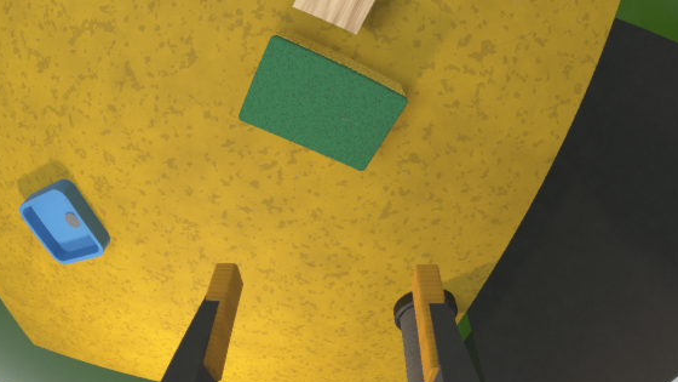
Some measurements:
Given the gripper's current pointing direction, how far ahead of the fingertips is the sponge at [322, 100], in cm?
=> Around 16.8 cm forward.
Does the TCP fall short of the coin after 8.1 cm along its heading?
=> Yep
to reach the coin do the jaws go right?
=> Nope
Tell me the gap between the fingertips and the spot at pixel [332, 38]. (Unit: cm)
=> 21.5 cm from the fingertips.
